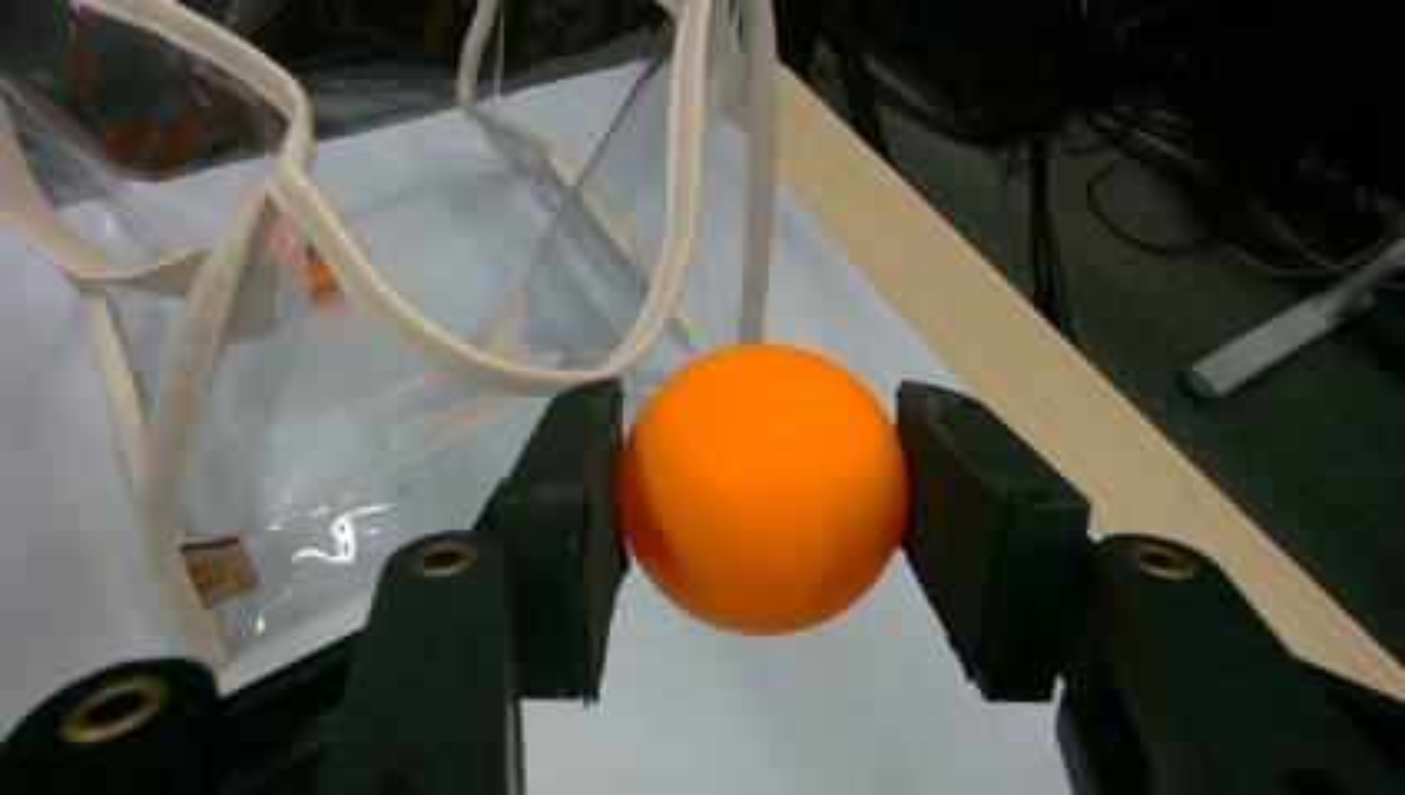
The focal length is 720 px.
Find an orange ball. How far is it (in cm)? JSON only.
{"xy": [763, 468], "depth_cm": 8.2}
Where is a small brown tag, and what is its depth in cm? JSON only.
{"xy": [217, 561], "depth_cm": 24.6}
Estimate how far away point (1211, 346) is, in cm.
128.3
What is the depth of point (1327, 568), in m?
1.066
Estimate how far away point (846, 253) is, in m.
0.442
